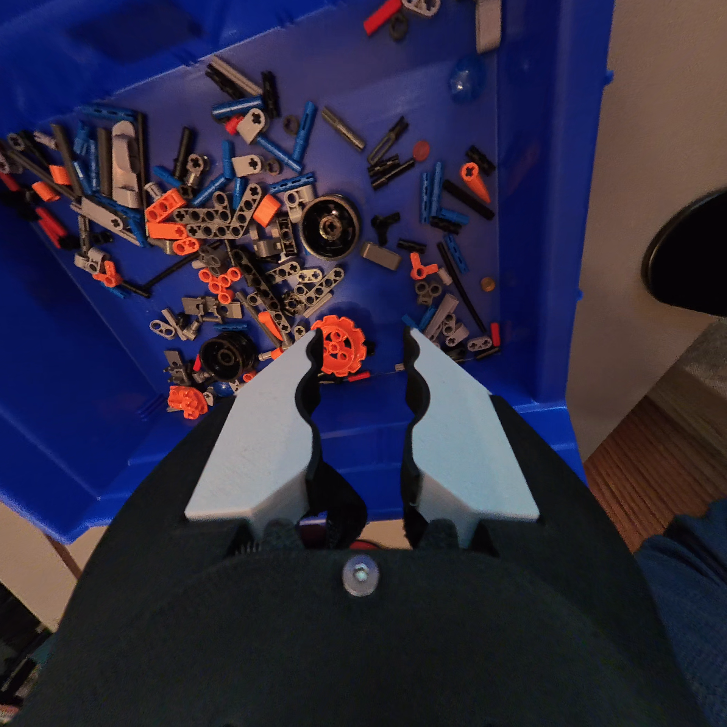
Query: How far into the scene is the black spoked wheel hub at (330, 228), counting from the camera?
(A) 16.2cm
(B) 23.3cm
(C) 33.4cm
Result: A
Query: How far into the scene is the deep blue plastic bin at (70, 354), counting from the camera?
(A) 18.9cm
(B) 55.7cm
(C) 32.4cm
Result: A
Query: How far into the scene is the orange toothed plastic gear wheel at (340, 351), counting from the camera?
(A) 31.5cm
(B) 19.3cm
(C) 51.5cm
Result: B
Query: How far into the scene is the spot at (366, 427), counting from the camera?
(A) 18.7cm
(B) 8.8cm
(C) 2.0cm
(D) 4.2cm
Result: A
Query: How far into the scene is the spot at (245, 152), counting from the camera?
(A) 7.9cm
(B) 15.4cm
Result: B
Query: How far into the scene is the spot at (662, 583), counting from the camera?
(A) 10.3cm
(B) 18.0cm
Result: B
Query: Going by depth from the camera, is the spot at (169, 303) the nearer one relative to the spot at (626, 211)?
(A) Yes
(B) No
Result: B
